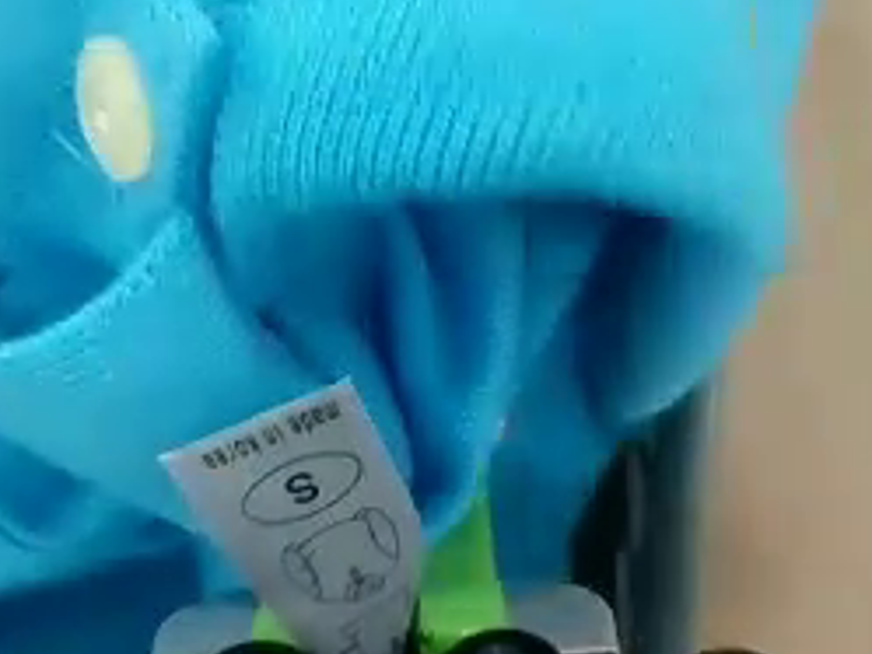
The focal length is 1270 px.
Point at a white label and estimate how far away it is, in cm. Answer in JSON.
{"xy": [299, 494], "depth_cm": 10.1}
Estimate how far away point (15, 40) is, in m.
0.094
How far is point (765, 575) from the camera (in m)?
0.257
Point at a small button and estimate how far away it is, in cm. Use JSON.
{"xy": [113, 96], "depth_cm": 9.0}
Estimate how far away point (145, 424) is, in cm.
10.1
